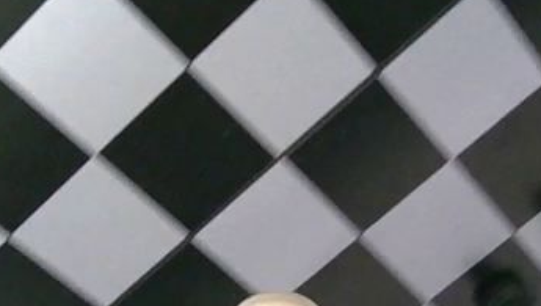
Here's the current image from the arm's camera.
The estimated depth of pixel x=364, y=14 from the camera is 6 in.
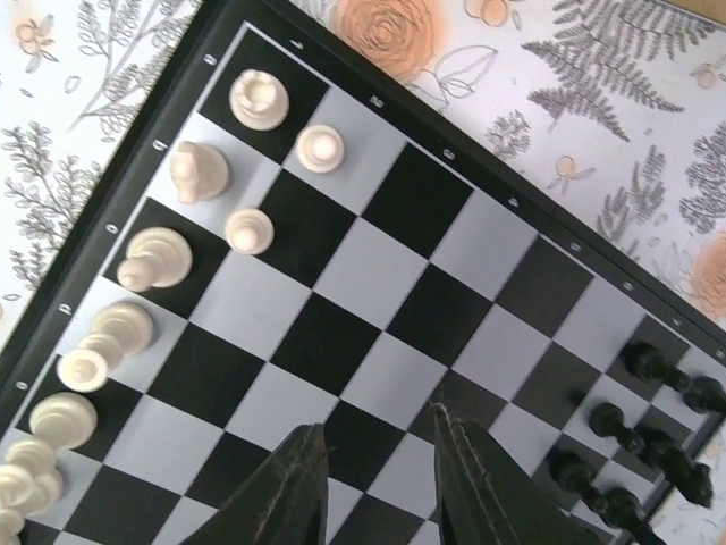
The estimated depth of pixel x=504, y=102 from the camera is 7 in.
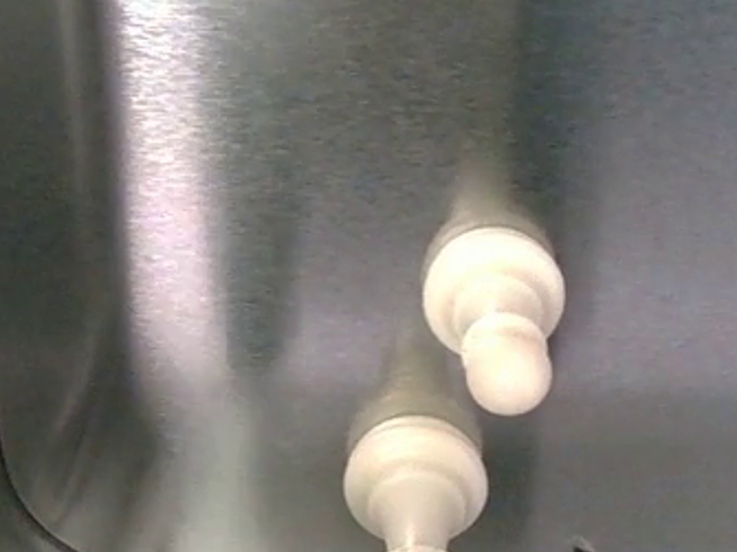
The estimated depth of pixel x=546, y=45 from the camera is 4 in.
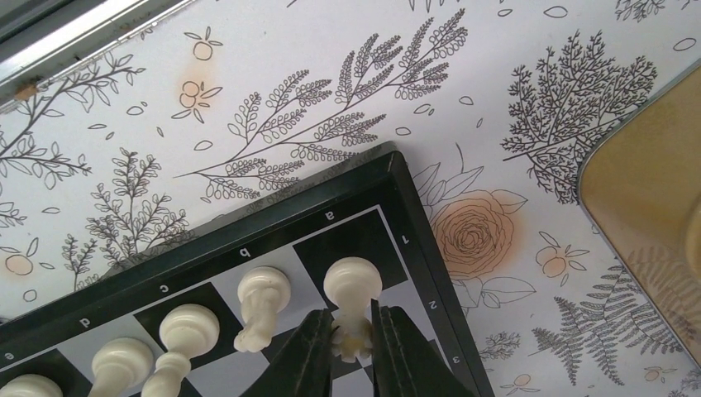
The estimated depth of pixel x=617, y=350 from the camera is 7 in.
